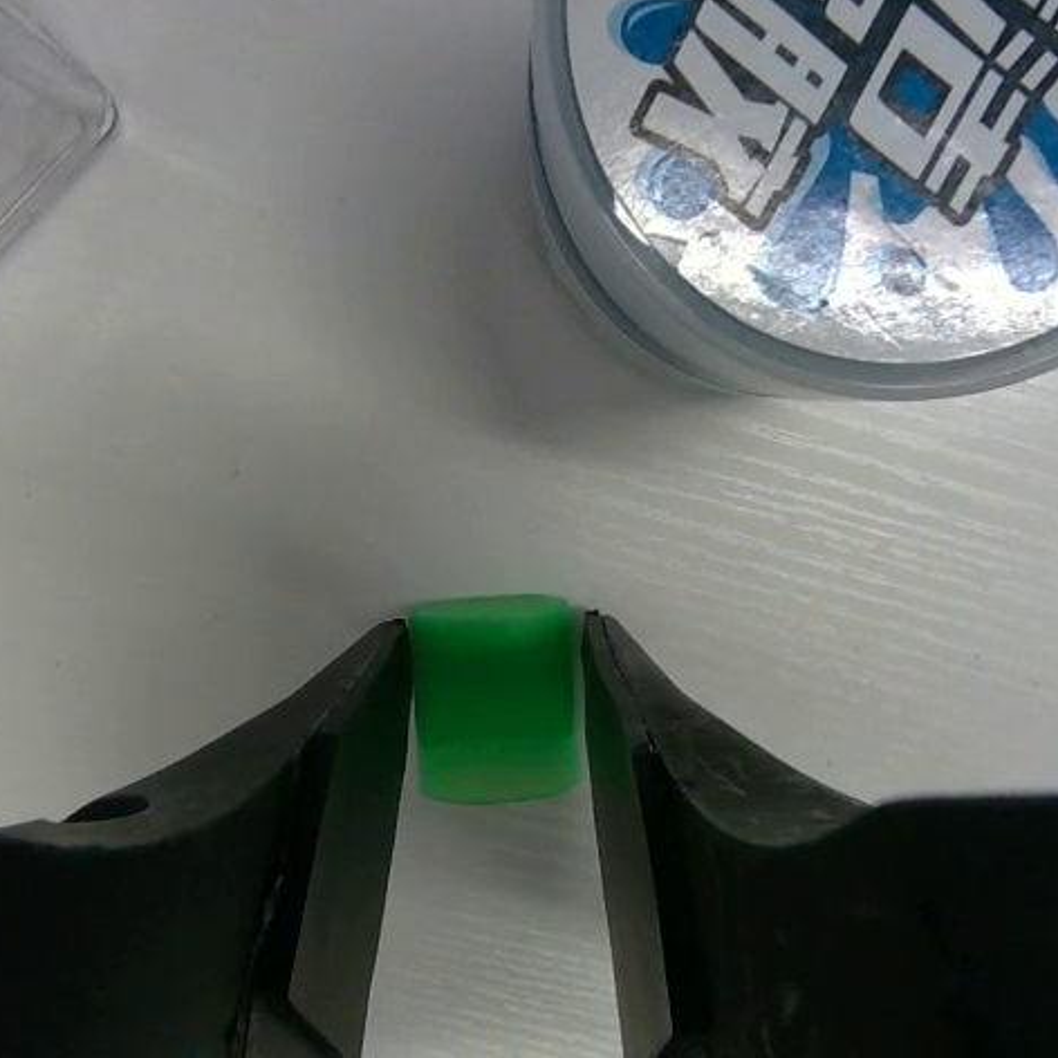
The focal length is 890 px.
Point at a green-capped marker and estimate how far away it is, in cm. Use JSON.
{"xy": [494, 660], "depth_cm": 14.4}
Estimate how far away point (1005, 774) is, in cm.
15.4
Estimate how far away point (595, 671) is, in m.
0.120
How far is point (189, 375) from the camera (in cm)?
14.5
